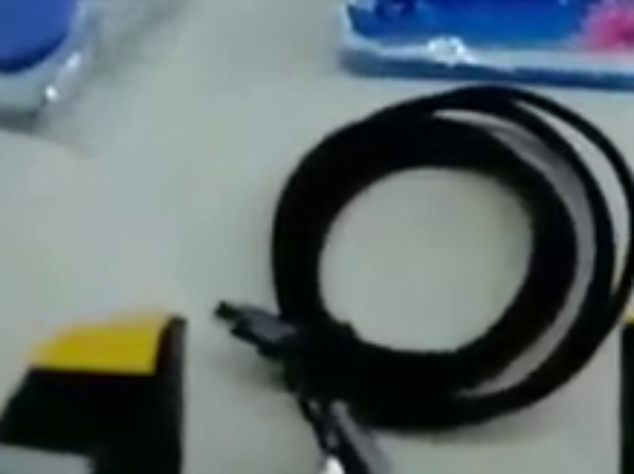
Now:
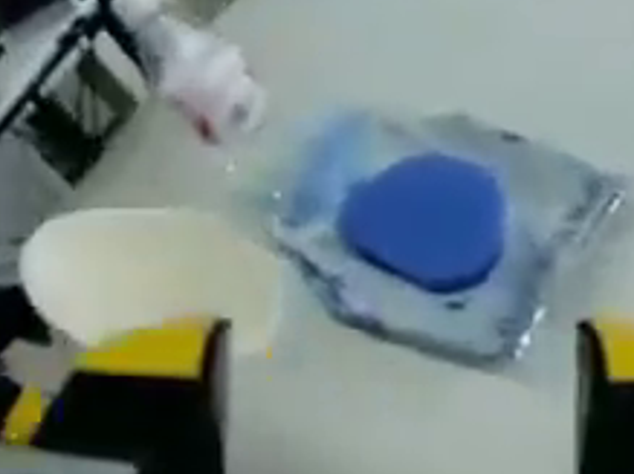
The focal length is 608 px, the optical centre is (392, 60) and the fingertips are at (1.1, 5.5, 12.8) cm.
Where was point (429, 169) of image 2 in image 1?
out of view
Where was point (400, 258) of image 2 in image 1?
out of view
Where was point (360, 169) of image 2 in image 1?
out of view
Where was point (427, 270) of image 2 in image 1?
out of view
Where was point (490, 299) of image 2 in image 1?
[44, 72]
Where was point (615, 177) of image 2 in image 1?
out of view
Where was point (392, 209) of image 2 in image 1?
out of view
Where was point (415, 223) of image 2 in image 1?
out of view
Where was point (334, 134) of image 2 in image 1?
out of view
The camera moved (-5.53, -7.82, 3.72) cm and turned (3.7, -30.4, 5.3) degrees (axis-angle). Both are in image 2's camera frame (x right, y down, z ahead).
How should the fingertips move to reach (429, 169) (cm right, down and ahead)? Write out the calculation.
Same point in image 1: out of view, so can't triangulate
Estimated depth ≈ 34.0 cm
Right of the camera = (x - centre x) · depth / focal length = (429 - 392) · 34.0 / 608 = 2.1 cm
Down from the camera = (y - centre y) · depth / focal length = (169 - 60) · 34.0 / 608 = 6.1 cm
From the fingertips = (right, down, depth) - fingertips = (2.1, 6.1, 34.0) - (1.1, 5.5, 12.8) = (1.0, 0.6, 21.2) cm
Is that point where the fingertips would close? no
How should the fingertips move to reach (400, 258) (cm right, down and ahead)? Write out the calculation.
Same point in image 1: out of view, so can't triangulate
Estimated depth ≈ 30.3 cm
Right of the camera ≈ 0.5 cm
Down from the camera ≈ 10.3 cm
From the fingertips = (right, down, depth) - fingertips = (0.5, 10.3, 30.3) - (1.1, 5.5, 12.8) = (-0.6, 4.8, 17.5) cm
Is that point where the fingertips would close? no
